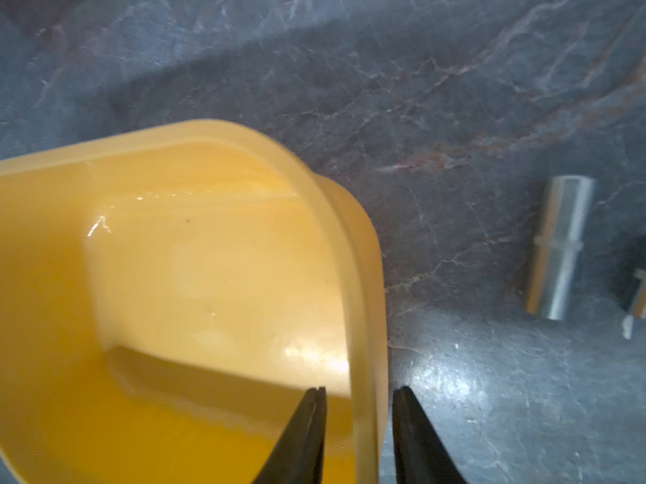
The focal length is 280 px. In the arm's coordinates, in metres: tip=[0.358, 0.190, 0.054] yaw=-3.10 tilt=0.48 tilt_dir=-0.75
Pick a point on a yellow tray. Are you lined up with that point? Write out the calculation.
Yellow tray: at (179, 293)
Where the gripper would land: (390, 341)
Offset right in the image ≈ -0.138 m
Offset up in the image ≈ 0.011 m
Image right, in the arm's axes = (cos(yaw), sin(yaw)) = (cos(-3.10), sin(-3.10)) = (-0.999, -0.042)
Image up, in the arm's axes = (-sin(yaw), cos(yaw)) = (0.042, -0.999)
Move = offset right × image right + offset up × image up = -0.138 × (-0.999, -0.042) + 0.011 × (0.042, -0.999) = (0.138, -0.005) m
New position = tip + move = (0.358, 0.190) + (0.138, -0.005) = (0.496, 0.185) m
Length of the move = √(0.138² + (-0.005)²) = 0.138 m
Lined up (within 0.02 m)? 0.138 ≥ 0.02, so no
